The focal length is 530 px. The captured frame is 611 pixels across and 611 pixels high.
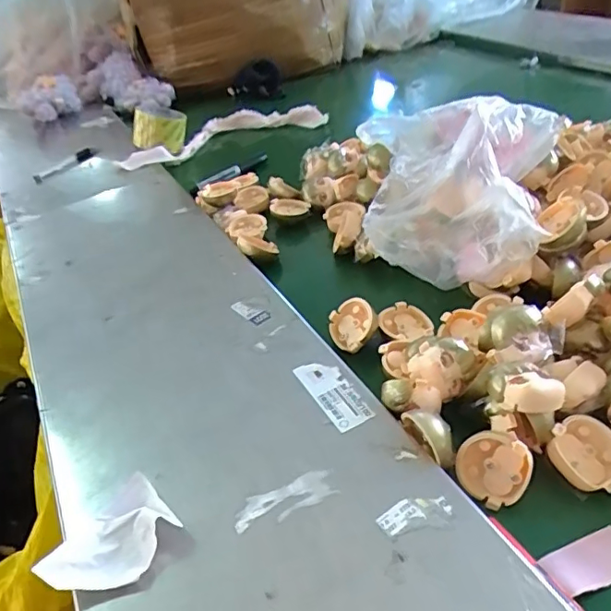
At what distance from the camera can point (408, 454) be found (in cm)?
37.3

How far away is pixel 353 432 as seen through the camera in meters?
0.393

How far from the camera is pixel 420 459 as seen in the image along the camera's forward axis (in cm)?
36.7

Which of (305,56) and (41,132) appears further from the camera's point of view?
(305,56)

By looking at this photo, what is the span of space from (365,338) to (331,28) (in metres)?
0.961

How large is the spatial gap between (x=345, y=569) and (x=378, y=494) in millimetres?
53

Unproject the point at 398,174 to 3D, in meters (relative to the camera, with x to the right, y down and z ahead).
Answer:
(0.096, -0.136, 0.552)

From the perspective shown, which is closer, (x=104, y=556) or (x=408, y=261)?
(x=104, y=556)

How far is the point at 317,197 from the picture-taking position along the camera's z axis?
27.50 inches

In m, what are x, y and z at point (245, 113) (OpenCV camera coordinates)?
(-0.108, -0.349, 0.962)

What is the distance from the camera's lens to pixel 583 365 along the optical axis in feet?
1.288

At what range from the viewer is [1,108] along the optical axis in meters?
1.051

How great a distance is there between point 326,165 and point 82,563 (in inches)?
22.21

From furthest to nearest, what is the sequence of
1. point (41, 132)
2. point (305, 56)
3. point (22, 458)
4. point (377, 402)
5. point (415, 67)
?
point (415, 67), point (305, 56), point (41, 132), point (22, 458), point (377, 402)

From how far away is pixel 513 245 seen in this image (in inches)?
18.51

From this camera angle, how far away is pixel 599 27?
114.4 cm

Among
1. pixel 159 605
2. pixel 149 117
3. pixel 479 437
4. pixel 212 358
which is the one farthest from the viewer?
pixel 149 117

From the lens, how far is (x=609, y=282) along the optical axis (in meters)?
0.419

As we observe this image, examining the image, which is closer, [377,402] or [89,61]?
[377,402]

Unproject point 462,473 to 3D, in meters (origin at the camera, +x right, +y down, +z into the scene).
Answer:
(0.109, 0.116, 0.369)

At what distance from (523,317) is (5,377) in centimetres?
85.2

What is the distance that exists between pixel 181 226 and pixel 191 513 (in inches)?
15.81

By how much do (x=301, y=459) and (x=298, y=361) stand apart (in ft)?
0.329
